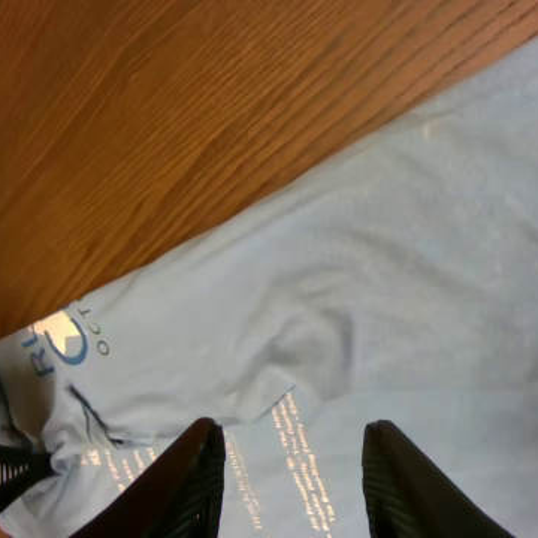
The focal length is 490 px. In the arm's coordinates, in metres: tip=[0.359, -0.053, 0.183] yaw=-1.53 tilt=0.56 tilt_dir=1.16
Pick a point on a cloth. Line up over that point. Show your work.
Cloth: at (477, 290)
Where the gripper would land: (470, 274)
Offset right in the image: about 0.004 m
Offset up in the image: about -0.008 m
Image right, in the arm's axes = (cos(yaw), sin(yaw)) = (cos(-1.53), sin(-1.53)) = (0.041, -0.999)
Image up, in the arm's axes = (-sin(yaw), cos(yaw)) = (0.999, 0.041)
Move = offset right * image right + offset up * image up = 0.004 * (0.041, -0.999) + (-0.008) * (0.999, 0.041) = (-0.008, -0.004) m
Goal = tip + move = (0.359, -0.053) + (-0.008, -0.004) = (0.351, -0.057) m
Length of the move = sqrt((-0.008)^2 + (-0.004)^2) = 0.009 m
Lined up already (within 0.02 m)? 0.009 < 0.02, so yes
